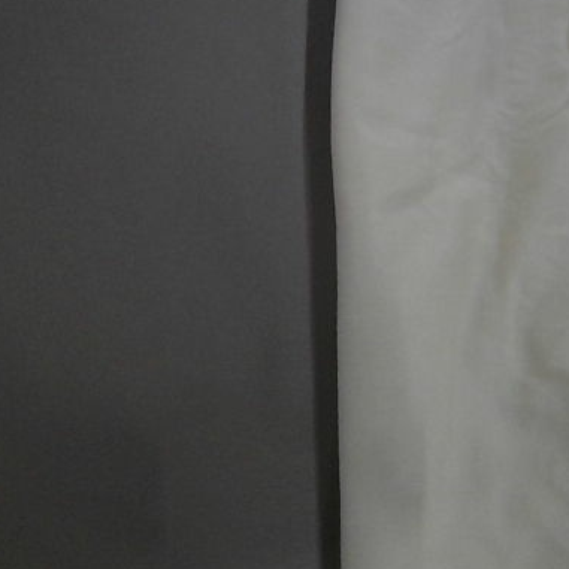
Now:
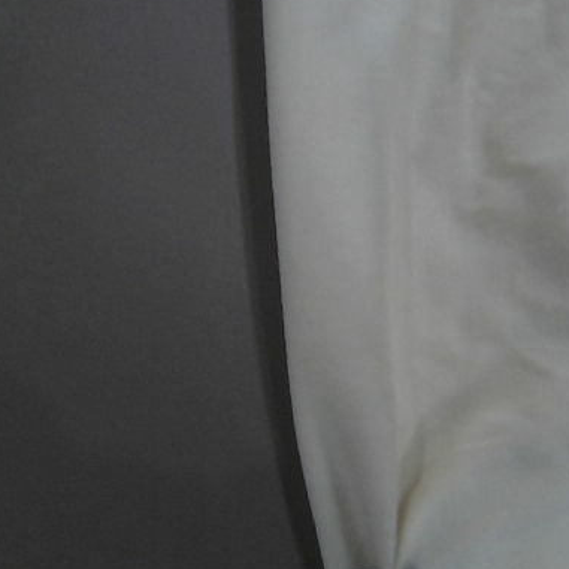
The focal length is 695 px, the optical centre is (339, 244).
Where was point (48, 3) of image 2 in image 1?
[158, 223]
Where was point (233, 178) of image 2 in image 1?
[310, 376]
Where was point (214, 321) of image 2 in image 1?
[291, 507]
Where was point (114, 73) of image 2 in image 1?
[211, 284]
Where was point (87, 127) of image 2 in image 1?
[188, 333]
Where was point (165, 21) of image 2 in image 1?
[255, 236]
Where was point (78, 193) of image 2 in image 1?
[179, 392]
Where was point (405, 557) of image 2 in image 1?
out of view
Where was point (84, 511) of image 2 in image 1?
out of view
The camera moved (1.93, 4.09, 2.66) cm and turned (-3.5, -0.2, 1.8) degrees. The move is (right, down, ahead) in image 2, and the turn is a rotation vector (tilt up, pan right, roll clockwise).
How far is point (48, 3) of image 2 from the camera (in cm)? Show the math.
Match in image 1: (158, 223)
Lens distortion: small
Without the rotation = (158, 223) rotated by (3.5, 0.2, -1.8) degrees = (159, 186)
Shift in y = 186 − 3 = 183 px
Pixels from centre = 186 − 244 = -58 px
Depth = (focal length × move down − pixels from centre × move ahead) ÷ shift = (695 × 4.09 − (-58) × 2.66) ÷ 183 = (2842.55 − (-154.28)) ÷ 183 = 2996.83 ÷ 183 = 16.4 cm
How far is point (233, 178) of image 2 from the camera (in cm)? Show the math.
Match in image 1: (310, 376)
Lens distortion: small
Without the rotation = (310, 376) rotated by (3.5, 0.2, -1.8) degrees = (316, 333)
Shift in y = 333 − 178 = 155 px
Pixels from centre = 333 − 244 = 89 px
Depth = (focal length × move down − pixels from centre × move ahead) ÷ shift = (695 × 4.09 − 89 × 2.66) ÷ 155 = (2842.55 − 236.74) ÷ 155 = 2605.81 ÷ 155 = 16.8 cm
